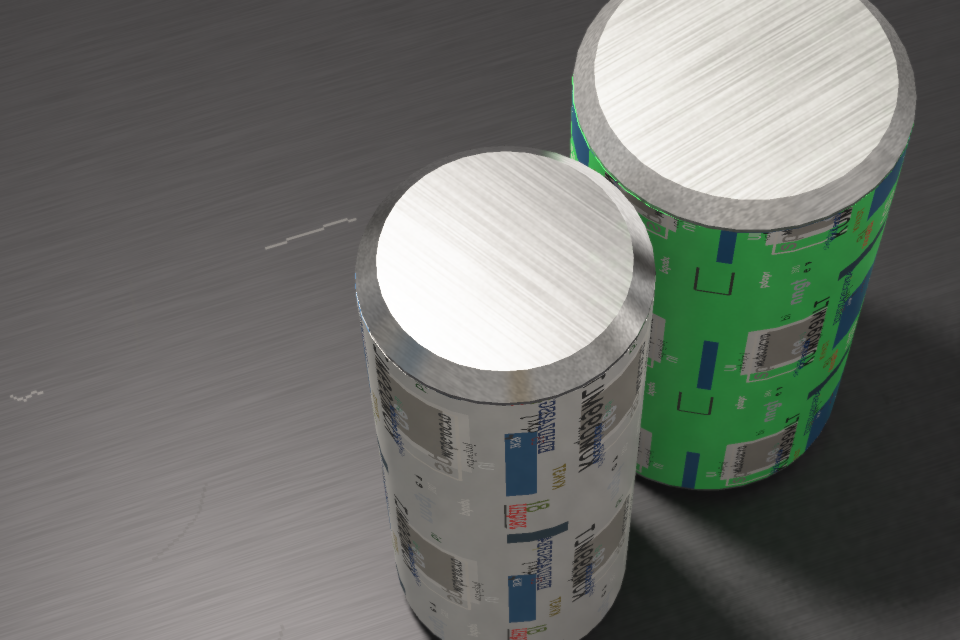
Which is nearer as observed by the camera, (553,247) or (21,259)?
(553,247)

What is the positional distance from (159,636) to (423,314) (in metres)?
0.150

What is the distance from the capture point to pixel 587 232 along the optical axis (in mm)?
353

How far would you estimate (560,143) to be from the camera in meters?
0.525

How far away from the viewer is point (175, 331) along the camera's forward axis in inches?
19.67

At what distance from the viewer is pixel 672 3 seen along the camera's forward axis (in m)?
0.393

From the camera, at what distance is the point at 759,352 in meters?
0.413

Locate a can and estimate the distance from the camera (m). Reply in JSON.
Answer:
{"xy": [746, 209], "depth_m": 0.371}

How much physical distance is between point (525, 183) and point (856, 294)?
9.4 centimetres

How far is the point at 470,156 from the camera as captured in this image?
0.362 metres

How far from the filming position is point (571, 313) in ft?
1.133

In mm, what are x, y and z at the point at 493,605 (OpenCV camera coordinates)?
(3, 60, 422)

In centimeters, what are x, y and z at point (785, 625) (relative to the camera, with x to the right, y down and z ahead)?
(7.0, 7.0, 45.8)

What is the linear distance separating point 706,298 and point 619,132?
40 mm

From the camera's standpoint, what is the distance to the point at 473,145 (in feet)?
1.724

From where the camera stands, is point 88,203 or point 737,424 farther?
point 88,203

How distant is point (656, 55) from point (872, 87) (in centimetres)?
4.1

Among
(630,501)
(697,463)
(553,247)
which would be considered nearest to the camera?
(553,247)
